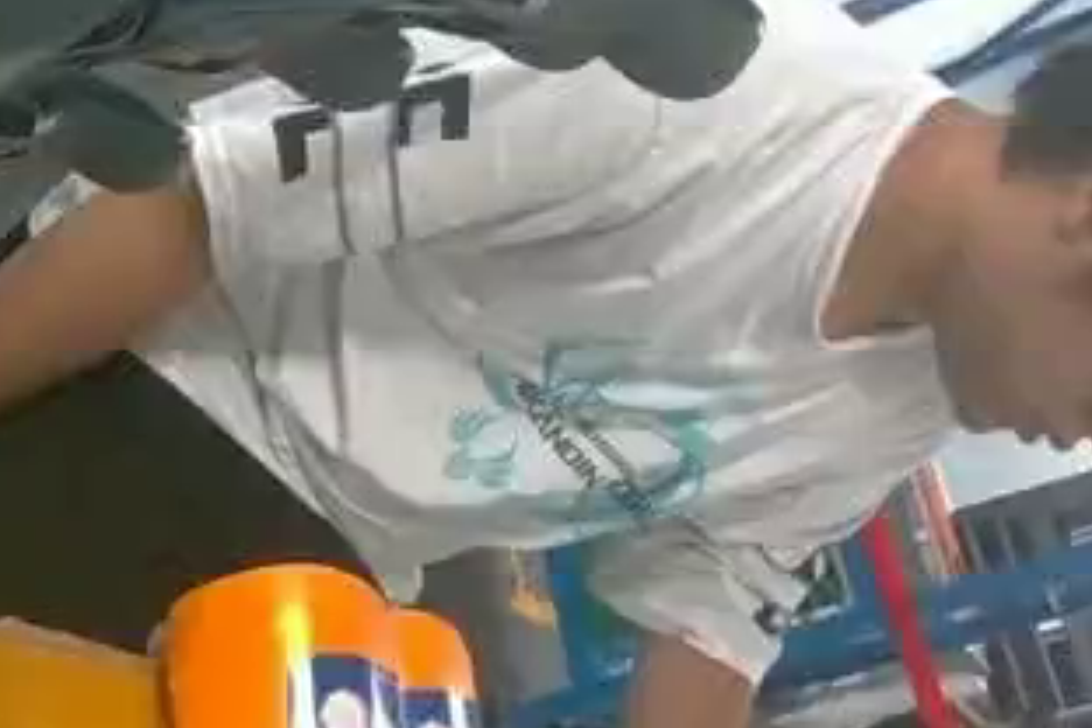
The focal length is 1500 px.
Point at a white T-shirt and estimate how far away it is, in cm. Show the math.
Pixel: (505, 348)
Endpoints: (206, 197), (932, 364)
Size in pixels = sqrt((932 - 206)^2 + (364 - 197)^2) = 745 px
Physical size: about 35.8 cm
Depth = focal length * physical size / size in pixels = 1500 * 35.8 / 745 = 72.1 cm
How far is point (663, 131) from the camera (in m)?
0.673
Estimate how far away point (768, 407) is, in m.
0.749
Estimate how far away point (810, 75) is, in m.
0.678
